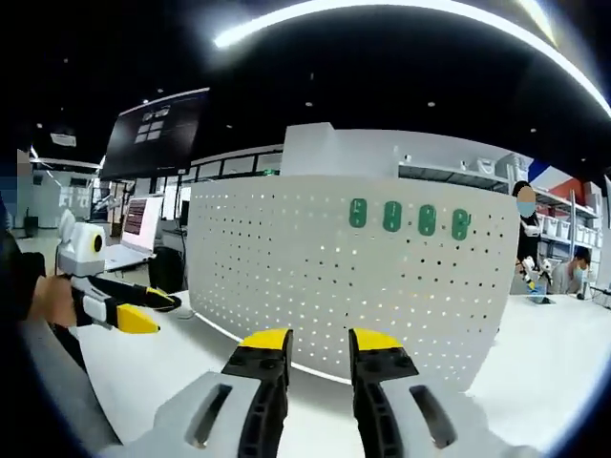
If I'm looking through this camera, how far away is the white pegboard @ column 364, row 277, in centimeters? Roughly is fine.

About 29 cm from the camera.

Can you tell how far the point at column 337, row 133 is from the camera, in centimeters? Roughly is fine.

Depth: 284 cm.

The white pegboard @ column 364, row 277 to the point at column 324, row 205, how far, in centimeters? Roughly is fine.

13 cm

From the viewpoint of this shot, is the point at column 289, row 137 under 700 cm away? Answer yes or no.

yes

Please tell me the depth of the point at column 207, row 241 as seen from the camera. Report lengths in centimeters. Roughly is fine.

Estimated at 44 cm.

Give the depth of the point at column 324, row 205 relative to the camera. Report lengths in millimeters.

Roughly 317 mm.

